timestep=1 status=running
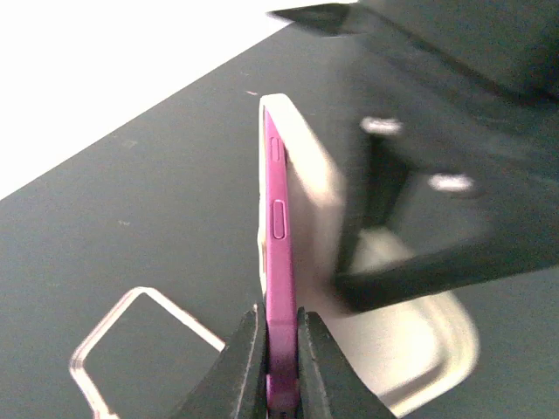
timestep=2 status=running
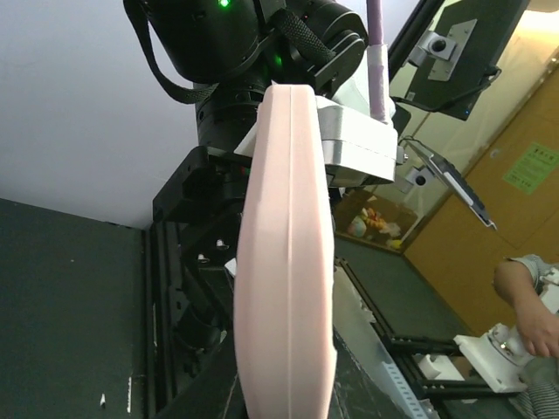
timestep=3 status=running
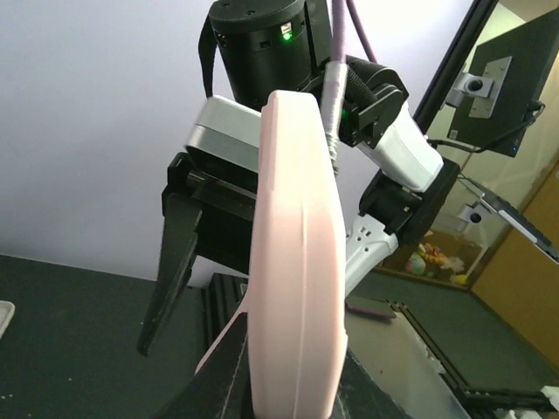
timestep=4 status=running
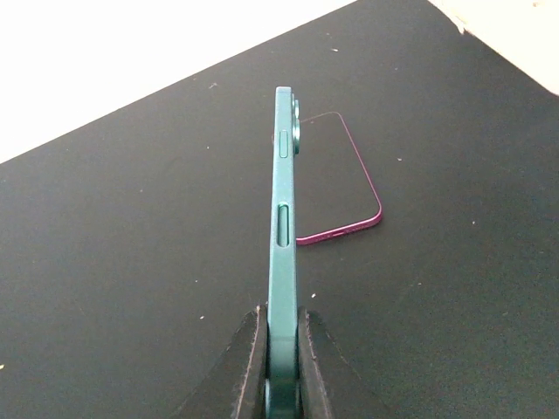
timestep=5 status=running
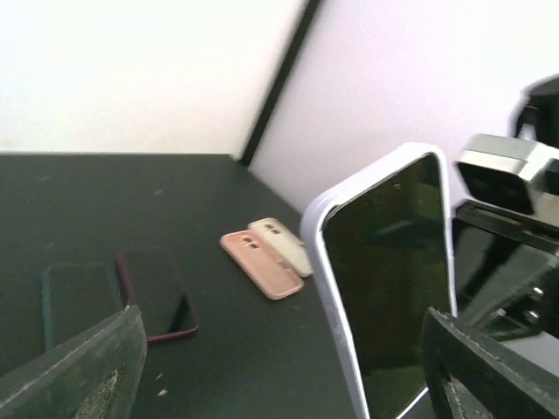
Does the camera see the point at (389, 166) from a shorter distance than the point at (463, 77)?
yes
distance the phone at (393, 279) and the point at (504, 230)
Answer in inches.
~4.4 inches
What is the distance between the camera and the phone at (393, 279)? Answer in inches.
~6.4 inches
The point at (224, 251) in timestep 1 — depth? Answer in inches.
~11.2 inches
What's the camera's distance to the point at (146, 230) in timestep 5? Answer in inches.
~21.1 inches
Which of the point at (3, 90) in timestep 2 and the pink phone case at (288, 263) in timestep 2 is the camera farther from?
the point at (3, 90) in timestep 2
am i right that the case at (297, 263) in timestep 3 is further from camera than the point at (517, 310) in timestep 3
no
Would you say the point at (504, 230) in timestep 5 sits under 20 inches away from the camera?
yes
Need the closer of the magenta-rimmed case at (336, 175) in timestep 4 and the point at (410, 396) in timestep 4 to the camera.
the point at (410, 396) in timestep 4
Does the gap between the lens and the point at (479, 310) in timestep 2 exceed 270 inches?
no
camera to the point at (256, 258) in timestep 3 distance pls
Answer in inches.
~2.5 inches
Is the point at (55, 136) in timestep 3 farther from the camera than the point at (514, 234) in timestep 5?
yes
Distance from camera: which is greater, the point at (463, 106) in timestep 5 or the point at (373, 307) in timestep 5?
the point at (463, 106) in timestep 5
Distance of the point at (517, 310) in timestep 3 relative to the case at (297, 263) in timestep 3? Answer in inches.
~143.6 inches
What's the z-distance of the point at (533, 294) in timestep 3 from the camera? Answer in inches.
~112.6 inches
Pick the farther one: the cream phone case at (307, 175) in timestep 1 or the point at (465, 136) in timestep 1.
the cream phone case at (307, 175) in timestep 1
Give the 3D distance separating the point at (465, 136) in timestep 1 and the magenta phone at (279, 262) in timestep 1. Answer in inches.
~2.2 inches
